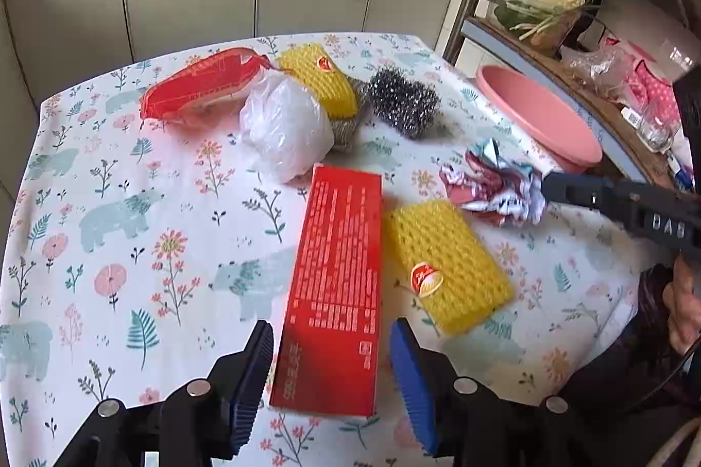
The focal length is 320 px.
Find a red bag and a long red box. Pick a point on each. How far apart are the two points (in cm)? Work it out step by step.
Red bag: pixel (203, 84), depth ≈ 19.0 cm
Long red box: pixel (337, 290), depth ≈ 14.0 cm
Offset across the image ≈ 16.4 cm
Depth offset = 19.0 − 14.0 = 5.0 cm
Distance = √(offset across the image² + depth offset²) = √(16.4² + 5.0²) = 17.1 cm
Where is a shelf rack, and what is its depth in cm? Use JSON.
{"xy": [547, 68], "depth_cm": 43.2}
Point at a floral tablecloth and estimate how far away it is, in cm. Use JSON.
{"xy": [131, 233], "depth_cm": 17.0}
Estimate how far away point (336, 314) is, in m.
0.134
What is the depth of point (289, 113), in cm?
18.0
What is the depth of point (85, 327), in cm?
13.2
